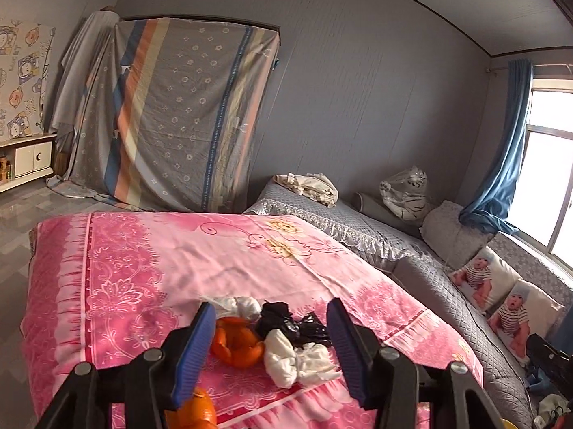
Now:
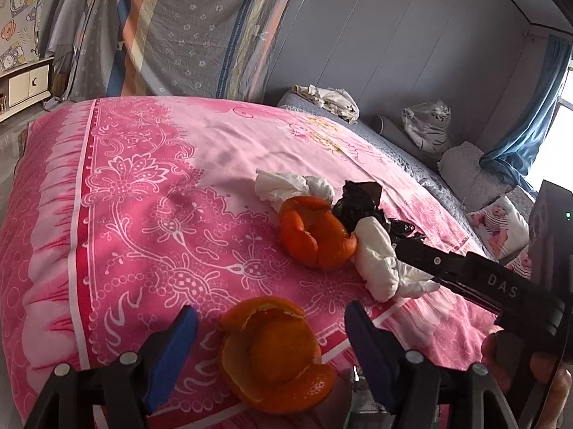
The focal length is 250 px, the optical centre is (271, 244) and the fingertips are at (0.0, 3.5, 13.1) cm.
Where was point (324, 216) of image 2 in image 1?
[241, 332]
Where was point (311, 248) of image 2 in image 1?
[226, 355]
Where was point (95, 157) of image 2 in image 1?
[92, 279]
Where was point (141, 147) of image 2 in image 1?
[123, 272]
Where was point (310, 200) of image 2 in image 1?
[232, 320]
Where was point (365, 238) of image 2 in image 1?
[269, 346]
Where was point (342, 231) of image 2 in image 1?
[253, 341]
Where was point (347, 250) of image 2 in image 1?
[251, 356]
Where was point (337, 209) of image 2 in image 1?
[254, 324]
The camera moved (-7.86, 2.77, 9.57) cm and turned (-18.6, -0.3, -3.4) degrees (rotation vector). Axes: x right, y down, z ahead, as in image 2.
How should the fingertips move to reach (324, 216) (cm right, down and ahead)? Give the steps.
Same point in image 1: (241, 332)
Lens distortion: small
With the camera's turn undone = (241, 332) rotated by (18.6, 0.3, 3.4) degrees = (241, 246)
Parallax in x = 241 − 324 = -83 px
Pixels from centre = 241 − 271 = -30 px
Depth = (focal length × move right − pixels from centre × move ahead) ÷ parallax = (250 × (-7.86) − (-30) × 9.57) ÷ (-83) = (-1965 − (-287.1)) ÷ (-83) = -1677.9 ÷ (-83) = 20.2 cm
Right of the camera = (x − centre x) × depth ÷ focal length = (324 − 271) × 20.2 ÷ 250 = 4.3 cm
Down from the camera = (y − centre y) × depth ÷ focal length = (216 − 244) × 20.2 ÷ 250 = -2.3 cm
From the fingertips = (right, down, depth) − fingertips = (4.3, -2.3, 20.2) − (0.0, 3.5, 13.1) = (4.3, -5.8, 7.1) cm
Between the fingers? no
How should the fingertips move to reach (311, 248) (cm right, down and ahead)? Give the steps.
Same point in image 1: (226, 355)
Lens distortion: small
With the camera's turn undone = (226, 355) rotated by (18.6, 0.3, 3.4) degrees = (227, 265)
Parallax in x = 227 − 311 = -84 px
Pixels from centre = 227 − 271 = -44 px
Depth = (focal length × move right − pixels from centre × move ahead) ÷ parallax = (250 × (-7.86) − (-44) × 9.57) ÷ (-84) = (-1965 − (-421.08)) ÷ (-84) = -1543.92 ÷ (-84) = 18.4 cm
Right of the camera = (x − centre x) × depth ÷ focal length = (311 − 271) × 18.4 ÷ 250 = 2.9 cm
Down from the camera = (y − centre y) × depth ÷ focal length = (248 − 244) × 18.4 ÷ 250 = 0.3 cm
From the fingertips = (right, down, depth) − fingertips = (2.9, 0.3, 18.4) − (0.0, 3.5, 13.1) = (2.9, -3.2, 5.3) cm
Between the fingers? no
